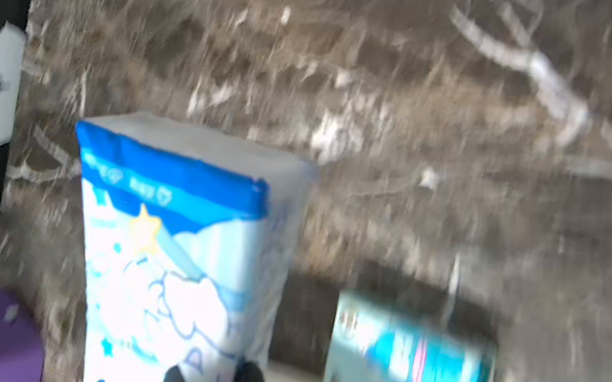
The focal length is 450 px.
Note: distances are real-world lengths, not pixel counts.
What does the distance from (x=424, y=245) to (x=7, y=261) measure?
17.82 inches

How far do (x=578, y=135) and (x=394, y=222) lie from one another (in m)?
0.094

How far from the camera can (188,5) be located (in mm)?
344

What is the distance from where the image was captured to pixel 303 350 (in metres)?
0.311

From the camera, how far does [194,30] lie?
0.342 m

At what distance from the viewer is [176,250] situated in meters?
0.090

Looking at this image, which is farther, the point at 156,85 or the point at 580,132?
the point at 156,85

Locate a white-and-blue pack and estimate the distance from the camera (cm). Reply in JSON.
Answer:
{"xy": [174, 268], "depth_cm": 9.1}

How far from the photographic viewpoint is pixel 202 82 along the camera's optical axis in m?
0.340

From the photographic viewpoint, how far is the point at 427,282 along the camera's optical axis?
27.7cm

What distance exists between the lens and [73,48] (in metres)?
0.415

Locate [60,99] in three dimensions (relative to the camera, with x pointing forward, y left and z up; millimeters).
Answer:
(424, 255, 86)

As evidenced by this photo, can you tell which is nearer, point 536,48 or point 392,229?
point 536,48

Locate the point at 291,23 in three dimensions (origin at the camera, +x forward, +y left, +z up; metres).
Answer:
(0.304, 0.011, 0.107)

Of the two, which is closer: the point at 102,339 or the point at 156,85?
the point at 102,339

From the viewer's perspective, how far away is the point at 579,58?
0.240 m

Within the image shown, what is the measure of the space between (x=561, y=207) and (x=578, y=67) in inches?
2.43
